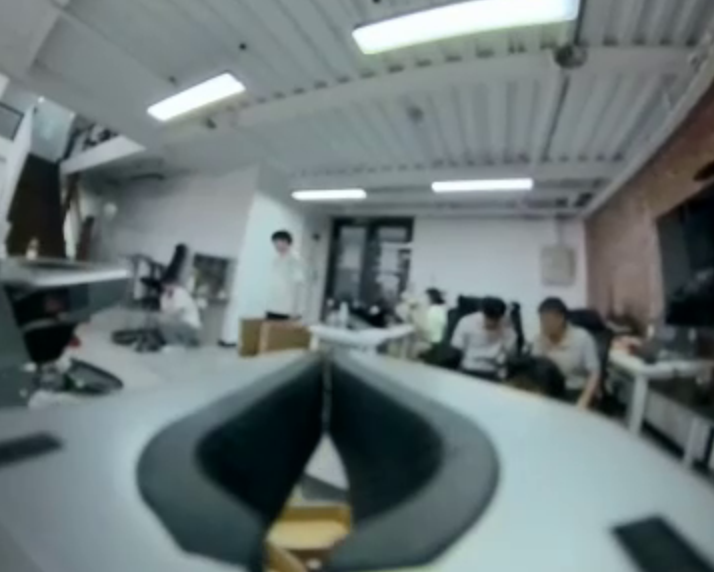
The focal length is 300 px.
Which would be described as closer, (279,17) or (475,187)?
(279,17)

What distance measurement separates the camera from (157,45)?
5.468ft

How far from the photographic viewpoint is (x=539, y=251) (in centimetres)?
450.1

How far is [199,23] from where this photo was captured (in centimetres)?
148.3

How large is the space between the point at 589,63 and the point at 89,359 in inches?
193.75

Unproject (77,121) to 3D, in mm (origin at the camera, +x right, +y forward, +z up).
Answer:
(-7317, 5043, 3826)

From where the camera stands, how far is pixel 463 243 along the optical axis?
4.900 m

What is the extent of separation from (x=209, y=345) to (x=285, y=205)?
8.463 feet

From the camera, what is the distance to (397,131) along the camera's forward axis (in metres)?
3.063

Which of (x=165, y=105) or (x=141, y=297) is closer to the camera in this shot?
(x=165, y=105)

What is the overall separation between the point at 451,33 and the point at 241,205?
12.670 ft

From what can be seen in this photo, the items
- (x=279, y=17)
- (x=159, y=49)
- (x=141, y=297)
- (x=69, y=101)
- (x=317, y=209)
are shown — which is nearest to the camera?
(x=279, y=17)

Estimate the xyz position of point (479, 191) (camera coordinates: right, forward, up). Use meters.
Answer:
(1.911, 4.329, 1.387)

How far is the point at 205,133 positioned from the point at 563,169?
14.985ft

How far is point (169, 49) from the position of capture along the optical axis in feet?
5.686

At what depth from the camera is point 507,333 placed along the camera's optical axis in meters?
2.272

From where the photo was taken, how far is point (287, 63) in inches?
78.08

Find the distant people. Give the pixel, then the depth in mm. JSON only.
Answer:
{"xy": [561, 339], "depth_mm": 1972}
